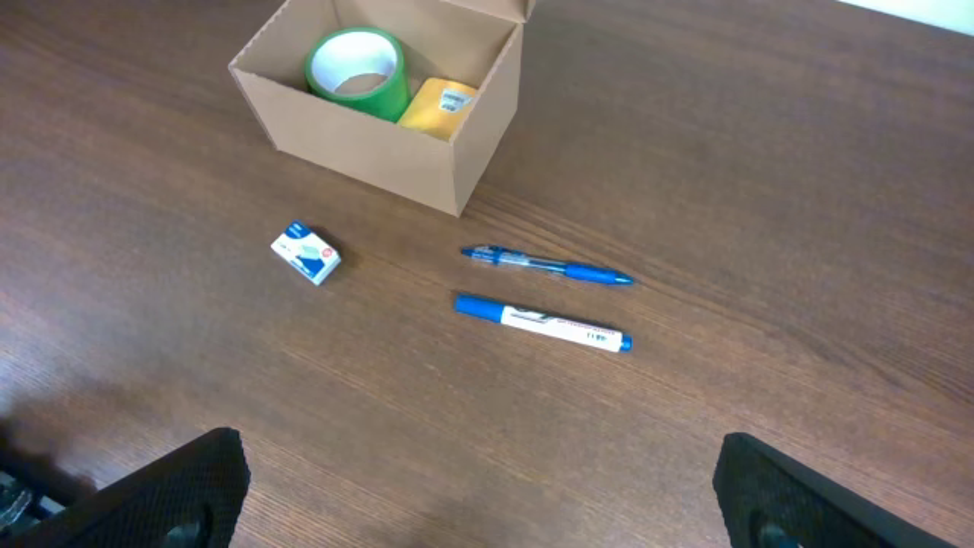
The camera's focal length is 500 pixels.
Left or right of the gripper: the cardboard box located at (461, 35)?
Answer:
Left
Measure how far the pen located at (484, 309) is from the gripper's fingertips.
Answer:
Approximately 29.5 centimetres
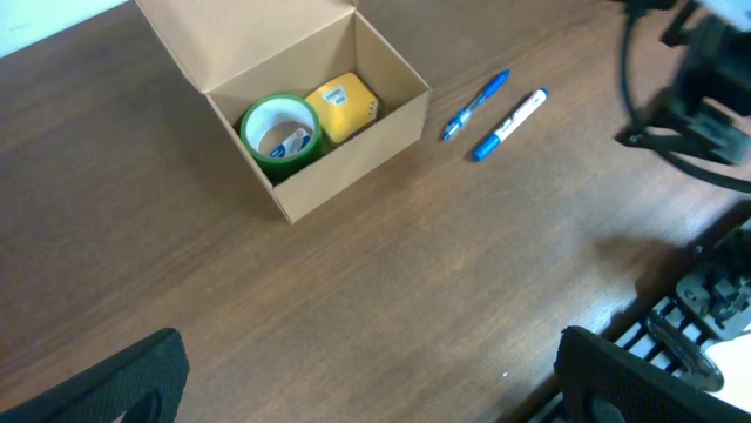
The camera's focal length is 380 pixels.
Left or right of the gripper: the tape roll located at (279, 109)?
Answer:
Left
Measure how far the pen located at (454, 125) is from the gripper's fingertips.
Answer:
Approximately 42.0 centimetres
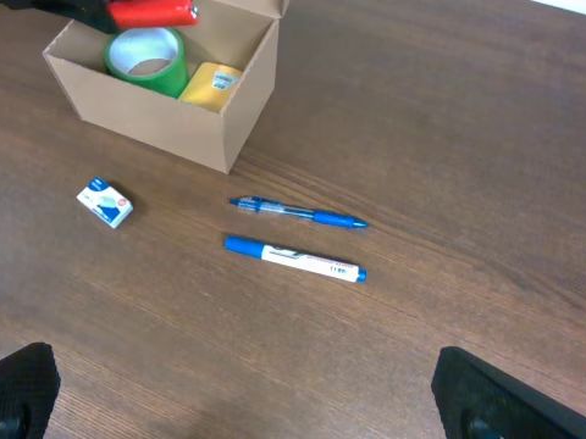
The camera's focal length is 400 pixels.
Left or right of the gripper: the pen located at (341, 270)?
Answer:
Right
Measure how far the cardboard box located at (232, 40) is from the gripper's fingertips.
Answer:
Approximately 41.9 centimetres
